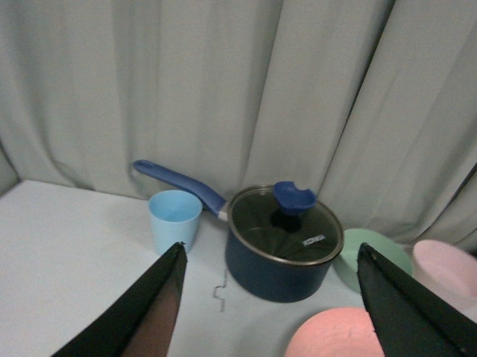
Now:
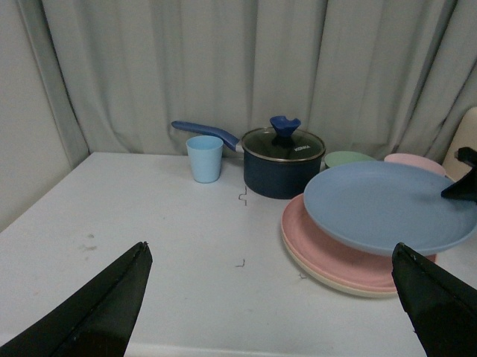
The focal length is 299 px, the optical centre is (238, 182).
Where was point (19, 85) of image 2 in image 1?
out of view
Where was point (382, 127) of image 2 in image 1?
[415, 204]
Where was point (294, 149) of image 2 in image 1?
[302, 242]
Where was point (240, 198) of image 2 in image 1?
[215, 294]
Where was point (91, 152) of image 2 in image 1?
[21, 178]
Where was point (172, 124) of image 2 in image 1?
[135, 166]
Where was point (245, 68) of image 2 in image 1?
[247, 107]
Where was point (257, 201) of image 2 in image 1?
[239, 305]
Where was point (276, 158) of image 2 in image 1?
[275, 257]
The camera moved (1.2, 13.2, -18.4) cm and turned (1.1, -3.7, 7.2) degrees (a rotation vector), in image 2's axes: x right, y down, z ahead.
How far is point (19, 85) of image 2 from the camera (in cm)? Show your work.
Match in image 1: out of view, so can't triangulate
Depth by eye ≈ 52.2 cm
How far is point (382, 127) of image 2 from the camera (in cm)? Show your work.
Match in image 1: (415, 204)
Lens distortion: small
Without the rotation = (415, 204) rotated by (-1.1, 3.7, -7.2) degrees = (444, 186)
Parallax in x = 444 − 382 = 62 px
Pixels from centre = 444 − 238 = 206 px
Depth = (focal length × move right − pixels from centre × move ahead) / parallax = (299 × 1.2 − 206 × (-18.4)) / 62 = (358.8 − (-3790.4)) / 62 = 4149.2 / 62 = 66.9 cm
